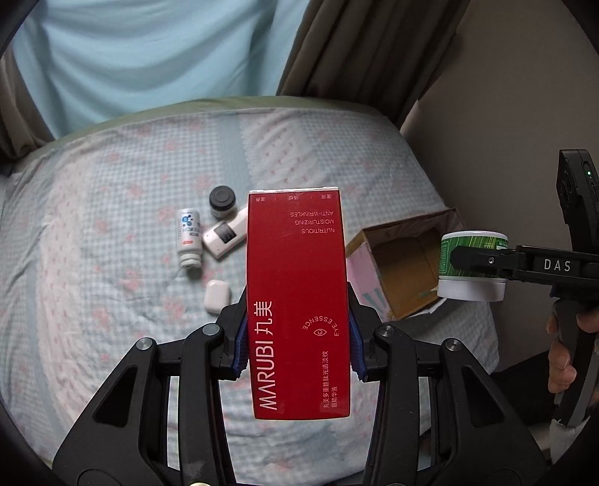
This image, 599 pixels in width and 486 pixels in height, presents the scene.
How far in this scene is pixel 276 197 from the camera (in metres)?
0.095

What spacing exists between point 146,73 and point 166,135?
0.420m

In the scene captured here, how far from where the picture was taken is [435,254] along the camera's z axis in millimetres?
530

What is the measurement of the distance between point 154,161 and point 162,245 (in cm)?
23.0

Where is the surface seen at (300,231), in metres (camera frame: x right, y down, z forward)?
(0.000, 0.001, 0.092)

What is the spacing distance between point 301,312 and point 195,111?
2.234 ft

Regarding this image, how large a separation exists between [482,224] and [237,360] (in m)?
0.924

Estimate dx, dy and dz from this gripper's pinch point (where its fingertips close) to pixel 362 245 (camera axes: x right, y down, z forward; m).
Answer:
(0.110, -0.005, 0.267)

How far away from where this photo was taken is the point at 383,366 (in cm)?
6.2

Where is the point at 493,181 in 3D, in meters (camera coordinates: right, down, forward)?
(0.679, -0.165, 0.588)

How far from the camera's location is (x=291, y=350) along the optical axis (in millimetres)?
80

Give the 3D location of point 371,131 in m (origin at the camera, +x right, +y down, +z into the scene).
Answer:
(0.243, -0.331, 0.713)

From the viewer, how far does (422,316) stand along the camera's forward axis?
17.46 inches

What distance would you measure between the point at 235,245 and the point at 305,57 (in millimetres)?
652

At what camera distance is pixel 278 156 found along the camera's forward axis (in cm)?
56.2

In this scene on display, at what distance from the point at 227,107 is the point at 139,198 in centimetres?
37.0

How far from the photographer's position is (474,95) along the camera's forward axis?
0.551m

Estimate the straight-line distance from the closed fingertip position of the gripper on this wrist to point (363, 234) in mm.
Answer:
285

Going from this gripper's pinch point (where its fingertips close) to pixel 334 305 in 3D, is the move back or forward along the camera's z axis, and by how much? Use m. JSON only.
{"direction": "back", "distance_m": 0.046}

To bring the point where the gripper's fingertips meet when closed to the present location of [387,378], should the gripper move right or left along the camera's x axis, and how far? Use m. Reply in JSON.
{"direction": "right", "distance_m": 0.026}

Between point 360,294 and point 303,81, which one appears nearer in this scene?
point 360,294

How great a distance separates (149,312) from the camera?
0.331m

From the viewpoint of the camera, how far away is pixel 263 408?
0.071 metres

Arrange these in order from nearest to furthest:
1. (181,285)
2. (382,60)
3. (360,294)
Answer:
(181,285)
(360,294)
(382,60)

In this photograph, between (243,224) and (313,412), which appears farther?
(243,224)

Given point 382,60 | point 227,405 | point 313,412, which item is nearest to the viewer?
point 313,412

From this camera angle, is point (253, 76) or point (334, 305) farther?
point (253, 76)
